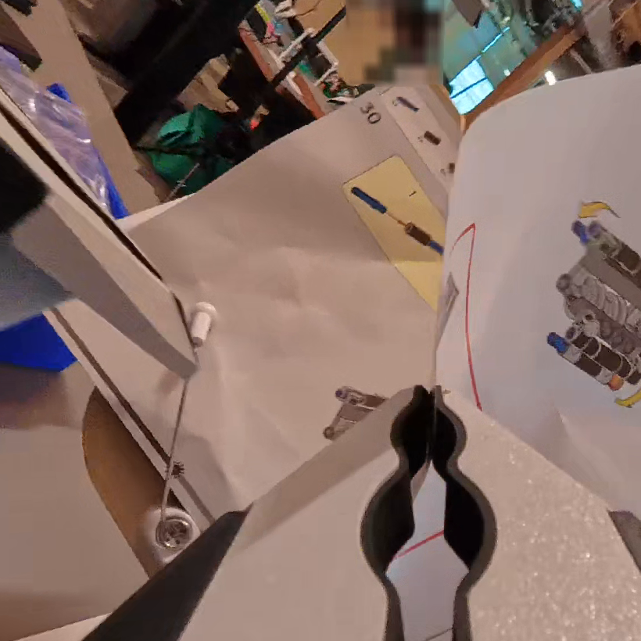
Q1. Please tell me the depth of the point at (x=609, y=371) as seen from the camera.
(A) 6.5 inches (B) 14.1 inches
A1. A

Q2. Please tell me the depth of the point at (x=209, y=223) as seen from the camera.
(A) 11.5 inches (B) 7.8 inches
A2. A

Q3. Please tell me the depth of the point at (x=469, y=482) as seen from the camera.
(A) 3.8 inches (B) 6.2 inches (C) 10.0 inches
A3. A

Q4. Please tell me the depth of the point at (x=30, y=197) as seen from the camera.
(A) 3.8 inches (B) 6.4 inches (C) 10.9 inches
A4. B

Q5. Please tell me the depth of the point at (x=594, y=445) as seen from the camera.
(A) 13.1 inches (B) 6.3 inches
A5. B

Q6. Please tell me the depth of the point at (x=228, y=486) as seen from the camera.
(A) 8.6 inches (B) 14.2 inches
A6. A

